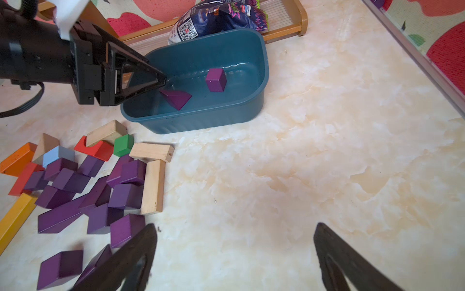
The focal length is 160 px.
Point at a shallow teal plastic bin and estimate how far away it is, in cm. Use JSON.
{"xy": [201, 121], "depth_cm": 26.1}
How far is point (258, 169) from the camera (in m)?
0.240
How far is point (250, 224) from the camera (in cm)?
20.9
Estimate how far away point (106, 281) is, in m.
0.064
